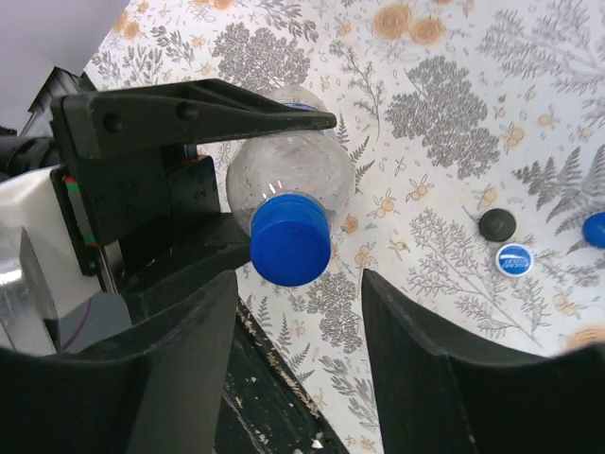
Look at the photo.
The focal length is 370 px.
<question>Looking at the front of a transparency of this image, is the blue bottle cap @ x=290, y=248 on the left or right of the black cap @ x=496, y=224?</question>
<answer>Left</answer>
<question>Suppose a gust pushed the blue bottle cap @ x=290, y=248 leftward in the camera's view. Would that bring it nearer to the black cap @ x=496, y=224 side to side?</question>
<answer>No</answer>
<question>Would it be a mistake to say the black cap @ x=496, y=224 is farther from the camera than the blue bottle cap @ x=290, y=248?</question>
<answer>No</answer>
